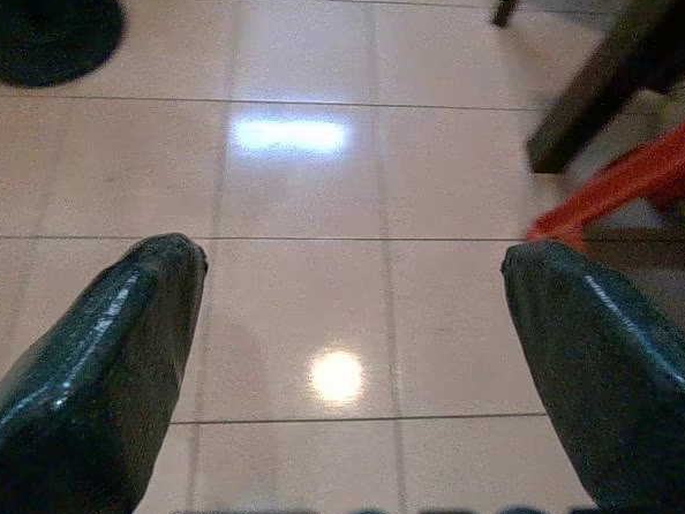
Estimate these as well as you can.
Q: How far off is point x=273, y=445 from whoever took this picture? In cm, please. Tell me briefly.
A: The depth of point x=273, y=445 is 67.2 cm.
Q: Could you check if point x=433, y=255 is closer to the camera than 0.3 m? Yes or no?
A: No
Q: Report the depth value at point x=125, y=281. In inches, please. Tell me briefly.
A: The depth of point x=125, y=281 is 2.8 in.
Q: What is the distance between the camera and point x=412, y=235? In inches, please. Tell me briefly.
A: Relative to the camera, point x=412, y=235 sits at a depth of 32.8 in.
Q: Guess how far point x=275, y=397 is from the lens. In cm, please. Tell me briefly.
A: The camera sees point x=275, y=397 at a depth of 70.3 cm.
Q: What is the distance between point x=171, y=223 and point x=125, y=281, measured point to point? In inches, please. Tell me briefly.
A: The real-world distance between point x=171, y=223 and point x=125, y=281 is approximately 31.4 in.
